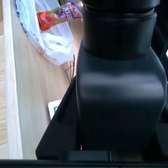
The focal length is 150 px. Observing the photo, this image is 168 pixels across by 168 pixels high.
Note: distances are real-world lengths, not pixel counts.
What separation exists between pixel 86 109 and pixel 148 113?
0.03 m

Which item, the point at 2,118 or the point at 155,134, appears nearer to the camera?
the point at 155,134

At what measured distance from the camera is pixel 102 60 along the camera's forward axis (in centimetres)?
6.7

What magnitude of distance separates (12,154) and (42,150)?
0.24 meters

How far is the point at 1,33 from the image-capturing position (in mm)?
1100

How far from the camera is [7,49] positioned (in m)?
0.35

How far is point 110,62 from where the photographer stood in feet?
0.22

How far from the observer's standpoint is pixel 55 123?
0.08 metres

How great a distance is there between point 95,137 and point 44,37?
51.2 cm

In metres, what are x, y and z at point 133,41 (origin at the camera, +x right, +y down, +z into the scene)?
(0.020, -0.018, 0.061)

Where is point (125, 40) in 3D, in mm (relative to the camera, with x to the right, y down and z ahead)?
(17, -18, 61)

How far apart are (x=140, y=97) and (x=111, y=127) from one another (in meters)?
0.02

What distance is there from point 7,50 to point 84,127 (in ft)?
1.10

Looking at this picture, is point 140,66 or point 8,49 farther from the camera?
point 8,49

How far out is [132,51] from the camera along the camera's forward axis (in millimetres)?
64

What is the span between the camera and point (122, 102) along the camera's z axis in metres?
0.06

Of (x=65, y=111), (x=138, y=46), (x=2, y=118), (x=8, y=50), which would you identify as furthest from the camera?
(x=8, y=50)

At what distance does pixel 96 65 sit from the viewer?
66 mm

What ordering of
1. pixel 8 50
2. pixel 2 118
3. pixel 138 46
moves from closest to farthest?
pixel 138 46 < pixel 2 118 < pixel 8 50

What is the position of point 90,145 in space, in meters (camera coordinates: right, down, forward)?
(0.004, 0.032, 0.080)

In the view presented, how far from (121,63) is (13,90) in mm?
289

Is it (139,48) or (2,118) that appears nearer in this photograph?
(139,48)

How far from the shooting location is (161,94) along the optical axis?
0.06 m
